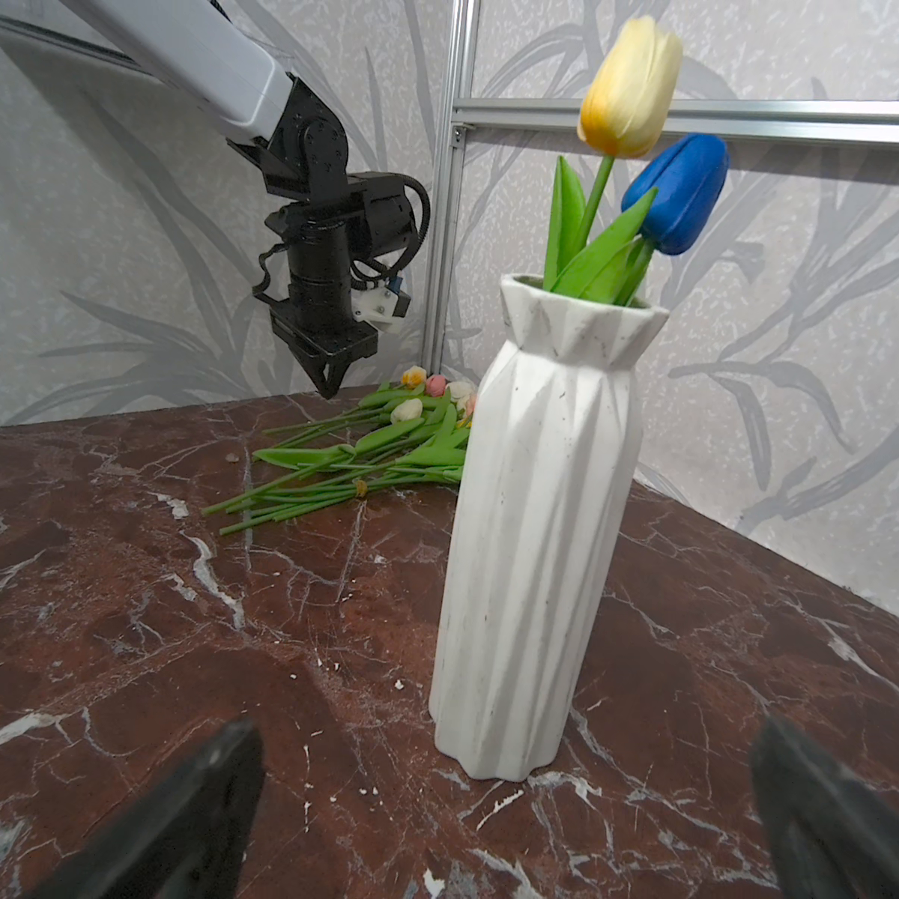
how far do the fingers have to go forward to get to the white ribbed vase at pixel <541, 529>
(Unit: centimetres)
That'd be 11.7 centimetres.
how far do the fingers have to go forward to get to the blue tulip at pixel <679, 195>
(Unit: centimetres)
That'd be 15.2 centimetres.
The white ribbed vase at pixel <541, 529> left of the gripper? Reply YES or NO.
NO.
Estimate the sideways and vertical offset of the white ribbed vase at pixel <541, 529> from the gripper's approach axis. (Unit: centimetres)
Move 1.9 centimetres right and 3.6 centimetres down.
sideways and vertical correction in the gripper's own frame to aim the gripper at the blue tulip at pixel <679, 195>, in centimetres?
It's 7.1 centimetres right and 8.3 centimetres up.
